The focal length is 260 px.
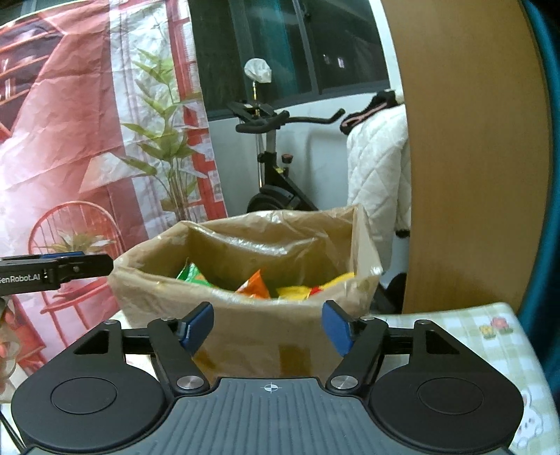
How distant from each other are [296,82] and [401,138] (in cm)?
114.0

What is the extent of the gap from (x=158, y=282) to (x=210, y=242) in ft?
0.646

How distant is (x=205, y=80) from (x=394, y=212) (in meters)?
1.489

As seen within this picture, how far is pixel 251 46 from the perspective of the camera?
1.491 m

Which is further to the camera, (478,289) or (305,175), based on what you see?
(305,175)

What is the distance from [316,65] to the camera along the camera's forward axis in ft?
4.072

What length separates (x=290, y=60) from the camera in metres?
1.388

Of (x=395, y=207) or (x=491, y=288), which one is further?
(x=395, y=207)

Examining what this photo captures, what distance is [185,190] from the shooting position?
1.084 meters

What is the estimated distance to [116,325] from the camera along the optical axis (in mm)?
81

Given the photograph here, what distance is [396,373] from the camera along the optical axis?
2.22 inches

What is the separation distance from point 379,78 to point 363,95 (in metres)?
0.171

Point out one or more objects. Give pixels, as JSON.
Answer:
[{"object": "checked tablecloth", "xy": [490, 336]}, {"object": "green snack packet", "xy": [191, 275]}]

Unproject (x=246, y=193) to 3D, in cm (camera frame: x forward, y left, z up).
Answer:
(169.1, 14.4, 35.0)

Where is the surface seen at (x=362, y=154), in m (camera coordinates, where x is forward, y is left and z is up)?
(0.709, -0.278, 0.272)

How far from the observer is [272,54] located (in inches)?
57.31

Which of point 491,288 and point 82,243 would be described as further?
point 82,243

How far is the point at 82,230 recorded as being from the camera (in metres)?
0.824
